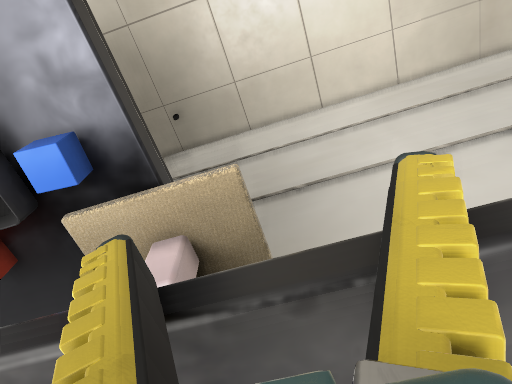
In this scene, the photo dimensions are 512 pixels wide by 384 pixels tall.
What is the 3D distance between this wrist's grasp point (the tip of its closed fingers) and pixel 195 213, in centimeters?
36.5

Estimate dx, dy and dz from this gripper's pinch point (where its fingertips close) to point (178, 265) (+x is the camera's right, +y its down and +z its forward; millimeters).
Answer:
(-108, 86, 314)

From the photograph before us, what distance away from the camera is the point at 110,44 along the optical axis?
4.016ft

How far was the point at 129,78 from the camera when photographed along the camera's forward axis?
1280 millimetres

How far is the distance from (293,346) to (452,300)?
0.088m

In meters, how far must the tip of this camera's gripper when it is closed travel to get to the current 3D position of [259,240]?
0.381

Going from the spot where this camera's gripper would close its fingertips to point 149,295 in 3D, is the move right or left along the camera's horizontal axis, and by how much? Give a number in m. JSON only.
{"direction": "left", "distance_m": 0.041}

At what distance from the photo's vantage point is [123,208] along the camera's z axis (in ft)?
1.598

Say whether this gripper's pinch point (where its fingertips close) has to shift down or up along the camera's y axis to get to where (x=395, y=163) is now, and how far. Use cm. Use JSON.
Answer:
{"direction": "up", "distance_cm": 2.4}

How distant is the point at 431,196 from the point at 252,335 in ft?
0.279

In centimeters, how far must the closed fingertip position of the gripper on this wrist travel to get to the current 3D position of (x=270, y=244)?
54.2

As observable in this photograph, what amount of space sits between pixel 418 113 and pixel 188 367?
1.047 metres

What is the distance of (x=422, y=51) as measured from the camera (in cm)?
124.3

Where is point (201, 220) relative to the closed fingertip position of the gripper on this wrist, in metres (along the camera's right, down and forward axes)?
(-0.084, 0.028, 0.358)

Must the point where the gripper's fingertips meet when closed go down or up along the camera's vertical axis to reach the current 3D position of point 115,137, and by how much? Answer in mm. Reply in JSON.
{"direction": "up", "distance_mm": 89}

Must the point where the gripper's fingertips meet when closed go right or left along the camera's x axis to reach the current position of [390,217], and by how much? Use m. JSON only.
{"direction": "right", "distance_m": 0.035}

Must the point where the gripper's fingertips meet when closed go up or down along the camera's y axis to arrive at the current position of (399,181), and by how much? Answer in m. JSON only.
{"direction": "up", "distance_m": 0.017}

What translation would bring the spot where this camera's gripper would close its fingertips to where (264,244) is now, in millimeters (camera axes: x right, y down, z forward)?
(10, 68, 381)

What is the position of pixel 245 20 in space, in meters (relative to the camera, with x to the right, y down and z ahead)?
(-0.037, -0.608, 1.191)

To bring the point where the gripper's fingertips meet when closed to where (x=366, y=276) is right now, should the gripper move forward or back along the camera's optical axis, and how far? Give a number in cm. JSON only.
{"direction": "back", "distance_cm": 1.8}
